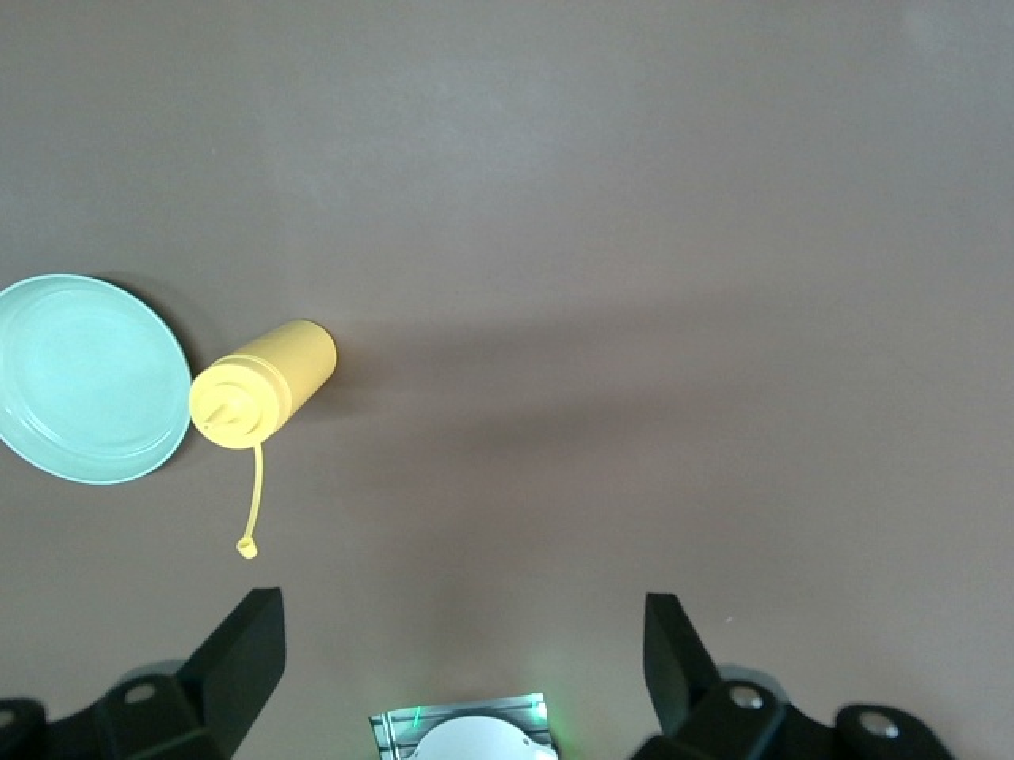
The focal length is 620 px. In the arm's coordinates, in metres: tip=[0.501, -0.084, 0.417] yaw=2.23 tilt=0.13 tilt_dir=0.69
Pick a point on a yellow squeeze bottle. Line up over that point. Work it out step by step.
Yellow squeeze bottle: at (247, 395)
Spot straight below the gripper: (492, 336)
Gap right in the picture ~ -0.162 m
Gap up in the picture ~ -0.008 m
Picture right, in the arm's axes = (cos(yaw), sin(yaw)) = (cos(2.23), sin(2.23)) = (-0.612, 0.790)
Picture up, in the arm's axes = (-sin(yaw), cos(yaw)) = (-0.790, -0.612)
Move = gap right * picture right + gap up * picture up = -0.162 * (-0.612, 0.790) + (-0.008) * (-0.790, -0.612) = (0.105, -0.123) m
New position = tip + move = (0.501, -0.084) + (0.105, -0.123) = (0.606, -0.207) m
Length of the move = sqrt(0.105**2 + (-0.123)**2) = 0.162 m
Lined up before moving (within 0.02 m)? 0.162 >= 0.02, so no
